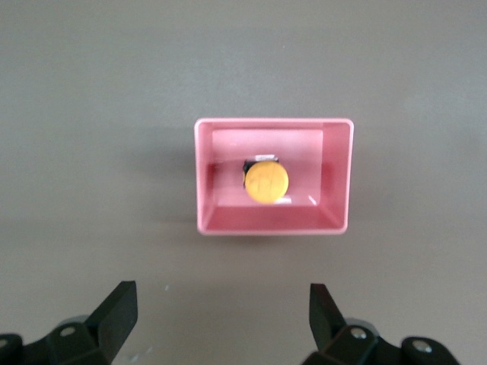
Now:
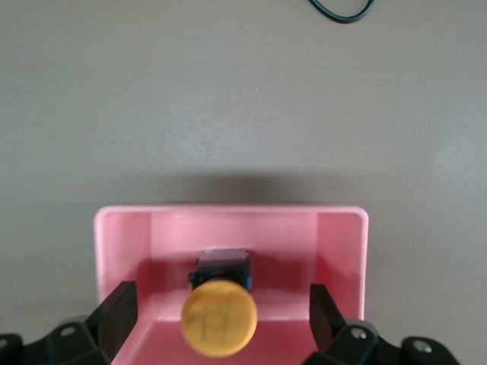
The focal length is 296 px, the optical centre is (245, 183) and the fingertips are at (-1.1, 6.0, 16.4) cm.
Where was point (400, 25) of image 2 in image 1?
out of view
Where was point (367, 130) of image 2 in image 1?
[358, 76]
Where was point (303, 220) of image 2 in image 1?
[313, 135]
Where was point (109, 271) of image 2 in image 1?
[201, 160]
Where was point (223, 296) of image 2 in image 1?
[269, 168]
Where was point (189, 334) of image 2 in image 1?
[250, 189]
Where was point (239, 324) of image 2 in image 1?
[278, 184]
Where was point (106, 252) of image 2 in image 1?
[200, 148]
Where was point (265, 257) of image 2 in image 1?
[288, 162]
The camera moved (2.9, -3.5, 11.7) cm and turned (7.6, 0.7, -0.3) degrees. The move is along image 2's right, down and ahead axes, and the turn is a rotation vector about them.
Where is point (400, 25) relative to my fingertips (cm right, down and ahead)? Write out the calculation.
Same point in image 1: out of view, so can't triangulate
Depth by eye ≈ 22.2 cm
Right of the camera ≈ 11.8 cm
Down from the camera ≈ -12.1 cm
From the fingertips = (right, down, depth) − fingertips = (11.8, -12.1, 22.2) − (-1.1, 6.0, 16.4) = (12.9, -18.1, 5.8) cm
Would the fingertips close on that exact spot? no
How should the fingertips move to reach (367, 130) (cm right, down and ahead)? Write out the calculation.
Same point in image 1: (358, 76)
Lens distortion: small
Corrected for the turn = (358, 76) rotated by (-7.6, -0.7, 0.3) degrees = (350, 120)
Parallax in x = 350 − 367 = -17 px
Pixels from centre = 350 − 245 = 105 px
Depth = (focal length × move right − pixels from centre × move ahead) ÷ parallax = (296 × 2.9 − 105 × 11.7) ÷ (-17) = (858.4 − 1228.5) ÷ (-17) = -370.1 ÷ (-17) = 21.8 cm
Right of the camera = (x − centre x) × depth ÷ focal length = (367 − 245) × 21.8 ÷ 296 = 9.0 cm
Down from the camera = (y − centre y) × depth ÷ focal length = (130 − 183) × 21.8 ÷ 296 = -3.9 cm
From the fingertips = (right, down, depth) − fingertips = (9.0, -3.9, 21.8) − (-1.1, 6.0, 16.4) = (10.1, -9.9, 5.4) cm
Would the fingertips close on that exact spot? no
